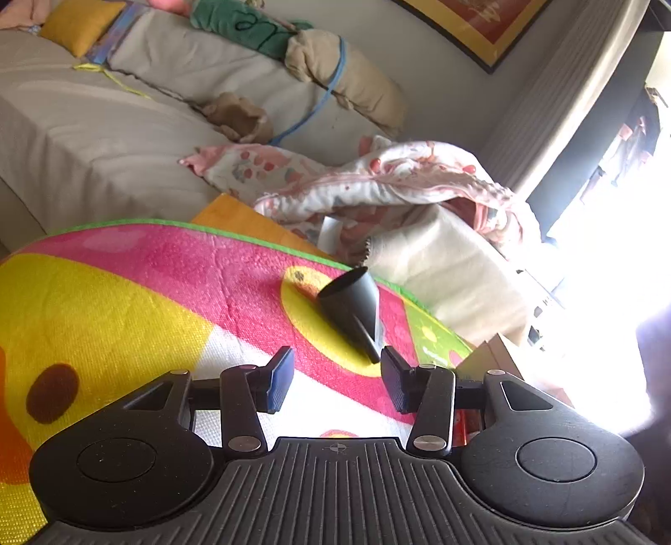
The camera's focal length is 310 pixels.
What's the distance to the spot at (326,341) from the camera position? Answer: 23.0 centimeters from the camera.
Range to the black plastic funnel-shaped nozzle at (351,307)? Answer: 23.9 centimeters or so.
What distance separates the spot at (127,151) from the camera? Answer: Around 40.9 centimeters.
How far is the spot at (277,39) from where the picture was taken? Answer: It's roughly 75.1 centimeters from the lens.
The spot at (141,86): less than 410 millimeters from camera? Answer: No.
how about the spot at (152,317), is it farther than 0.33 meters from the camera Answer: No.
